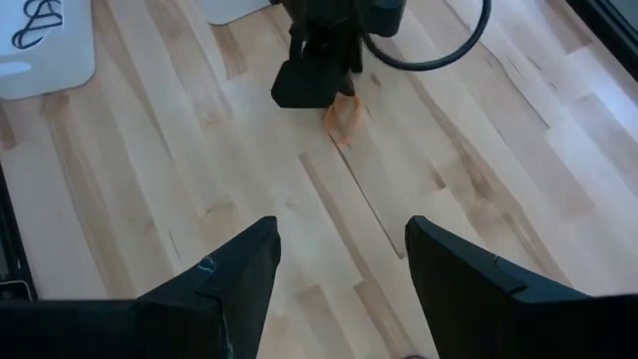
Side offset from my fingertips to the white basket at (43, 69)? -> 322 mm to the left.
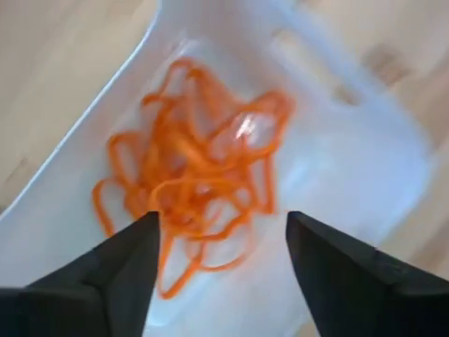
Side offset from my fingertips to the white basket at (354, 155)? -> 100 mm to the right.
